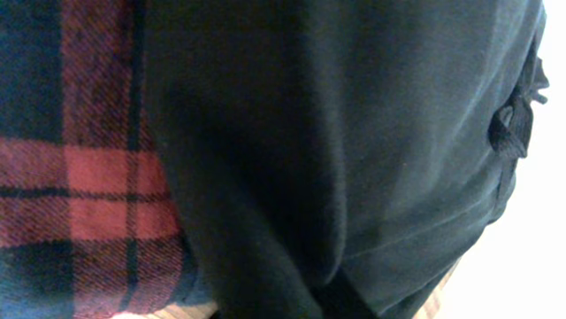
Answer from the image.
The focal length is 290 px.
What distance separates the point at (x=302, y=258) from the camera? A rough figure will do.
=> 4 inches
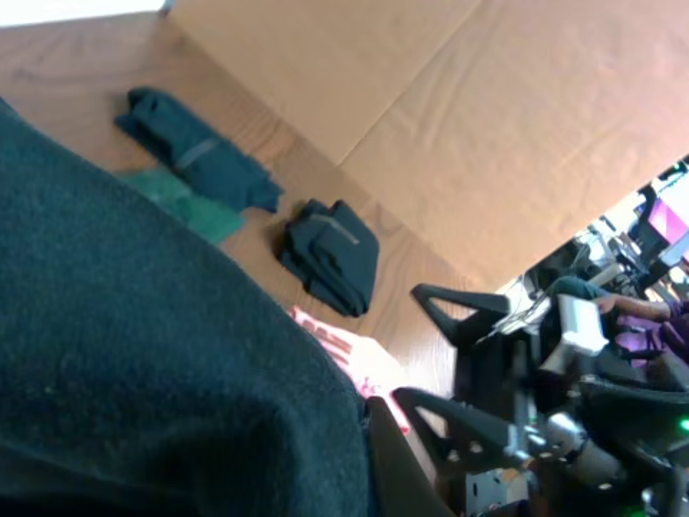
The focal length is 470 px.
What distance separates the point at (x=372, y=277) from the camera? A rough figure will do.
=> 27 inches
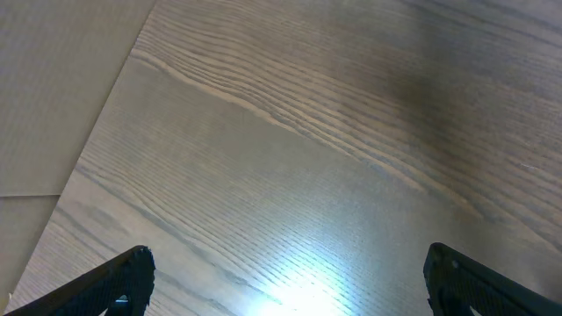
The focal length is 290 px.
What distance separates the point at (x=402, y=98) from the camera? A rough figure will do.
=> 13 inches
